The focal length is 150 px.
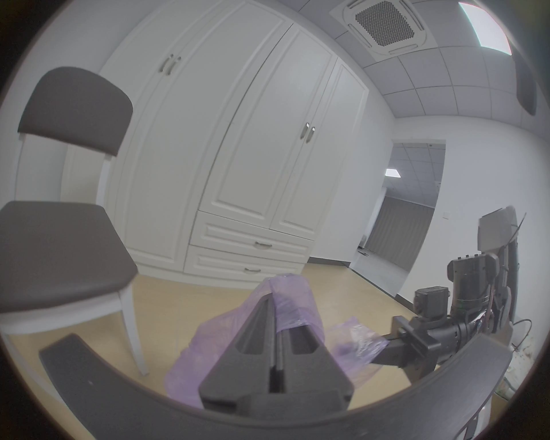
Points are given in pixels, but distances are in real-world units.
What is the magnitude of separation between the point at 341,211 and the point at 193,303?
1890 mm

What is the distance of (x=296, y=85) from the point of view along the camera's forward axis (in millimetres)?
646

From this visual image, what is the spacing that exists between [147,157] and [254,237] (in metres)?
0.66

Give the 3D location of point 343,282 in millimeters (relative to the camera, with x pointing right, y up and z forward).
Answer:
(834, -751, 1616)

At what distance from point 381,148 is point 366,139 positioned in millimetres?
484

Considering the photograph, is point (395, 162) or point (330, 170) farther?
point (395, 162)

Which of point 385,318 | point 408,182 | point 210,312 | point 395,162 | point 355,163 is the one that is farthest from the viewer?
point 408,182

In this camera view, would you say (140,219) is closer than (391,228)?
Yes

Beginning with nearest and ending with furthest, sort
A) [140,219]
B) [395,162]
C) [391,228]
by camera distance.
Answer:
[140,219]
[395,162]
[391,228]

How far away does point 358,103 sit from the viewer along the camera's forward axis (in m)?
0.85

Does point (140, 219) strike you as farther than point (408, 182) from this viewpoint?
No

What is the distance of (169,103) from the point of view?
449mm

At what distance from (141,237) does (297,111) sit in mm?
1042

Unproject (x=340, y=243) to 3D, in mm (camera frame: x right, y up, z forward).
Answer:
(975, -334, 2075)

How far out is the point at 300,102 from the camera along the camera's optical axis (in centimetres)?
68.9

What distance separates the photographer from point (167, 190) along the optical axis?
22.42 inches

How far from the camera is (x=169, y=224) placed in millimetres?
614

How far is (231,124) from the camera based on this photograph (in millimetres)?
599

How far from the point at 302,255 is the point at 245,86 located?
106.4 cm

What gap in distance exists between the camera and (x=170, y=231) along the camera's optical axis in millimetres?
622

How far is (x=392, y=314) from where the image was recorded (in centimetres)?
111.5

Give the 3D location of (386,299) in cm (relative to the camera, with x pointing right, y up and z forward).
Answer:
(141.2, -100.0, 145.1)

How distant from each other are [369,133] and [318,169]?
5.504 ft
